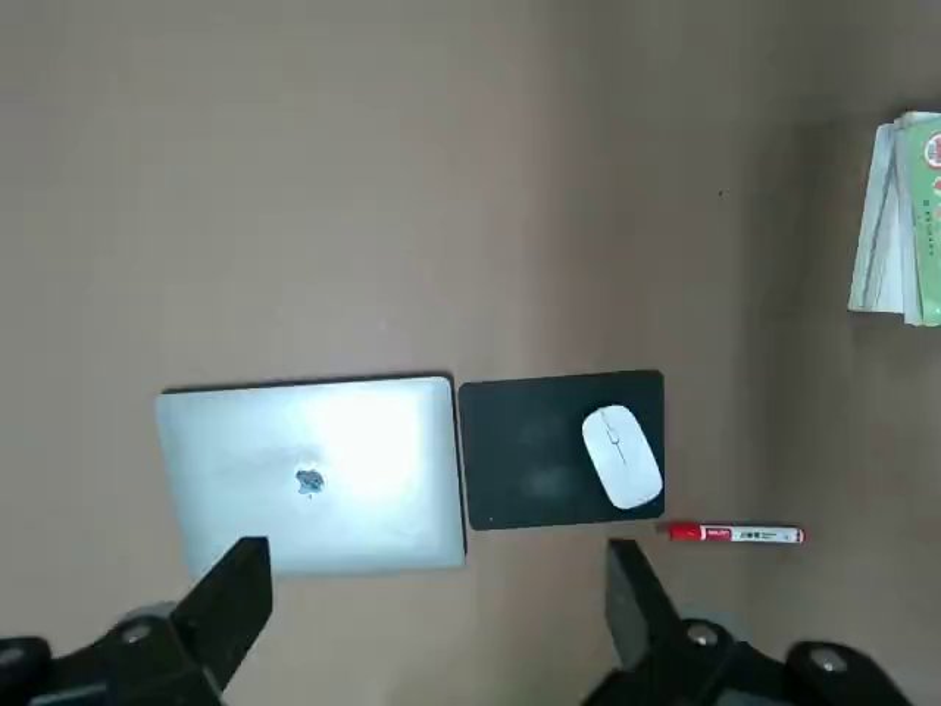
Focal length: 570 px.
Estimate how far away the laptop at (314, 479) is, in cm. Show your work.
Actual size: about 30.5 cm
Endpoints: (171, 488), (457, 471)
Size in the image = sqrt((457 - 171)^2 + (488 - 471)^2) = 287 px
Depth = focal length * actual size / size in the image = 570 * 30.5 / 287 = 60.6 cm
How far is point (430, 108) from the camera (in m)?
0.528
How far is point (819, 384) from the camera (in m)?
0.576
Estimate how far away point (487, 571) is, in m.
0.624
